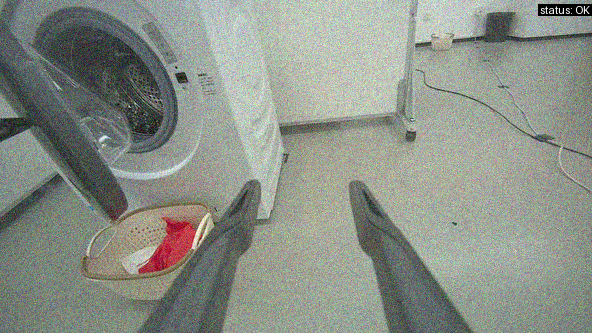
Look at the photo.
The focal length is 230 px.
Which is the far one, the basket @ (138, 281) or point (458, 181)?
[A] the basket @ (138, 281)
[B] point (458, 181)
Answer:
B
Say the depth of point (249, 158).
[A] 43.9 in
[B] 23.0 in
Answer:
B
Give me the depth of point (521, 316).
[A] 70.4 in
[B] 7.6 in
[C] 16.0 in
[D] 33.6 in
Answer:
C
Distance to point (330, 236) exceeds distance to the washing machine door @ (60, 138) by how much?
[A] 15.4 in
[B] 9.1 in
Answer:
A
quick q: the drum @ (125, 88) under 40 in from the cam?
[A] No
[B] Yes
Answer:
B
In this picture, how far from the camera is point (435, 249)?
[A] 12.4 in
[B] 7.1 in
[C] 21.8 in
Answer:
C
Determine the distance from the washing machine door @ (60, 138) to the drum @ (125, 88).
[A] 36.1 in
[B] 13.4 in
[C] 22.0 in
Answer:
B
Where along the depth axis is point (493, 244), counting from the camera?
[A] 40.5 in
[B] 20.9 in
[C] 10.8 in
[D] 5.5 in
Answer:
B
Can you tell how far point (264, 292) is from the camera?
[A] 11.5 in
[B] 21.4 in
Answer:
B
